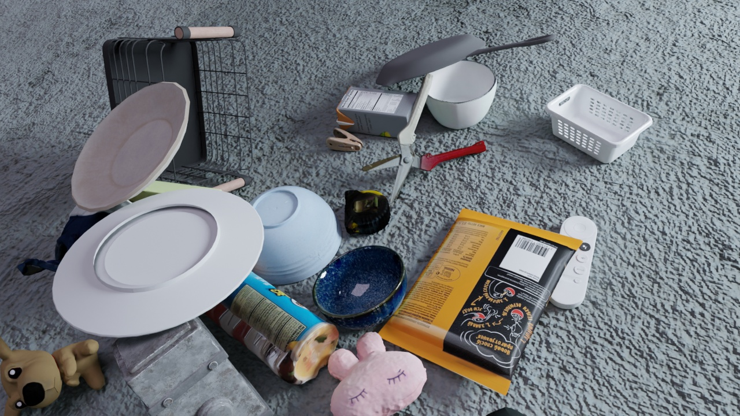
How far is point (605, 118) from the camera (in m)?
0.743
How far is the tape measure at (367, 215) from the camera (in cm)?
74.1
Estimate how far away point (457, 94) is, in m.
0.818
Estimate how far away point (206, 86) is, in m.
0.723
